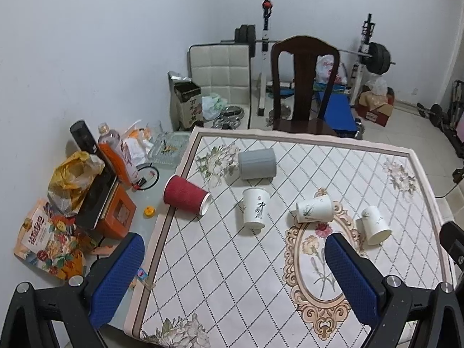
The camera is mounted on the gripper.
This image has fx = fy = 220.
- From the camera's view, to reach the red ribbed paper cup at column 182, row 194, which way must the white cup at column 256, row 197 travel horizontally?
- left
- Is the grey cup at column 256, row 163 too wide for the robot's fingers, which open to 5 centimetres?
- yes
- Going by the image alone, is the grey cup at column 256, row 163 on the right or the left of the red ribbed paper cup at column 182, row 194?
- right
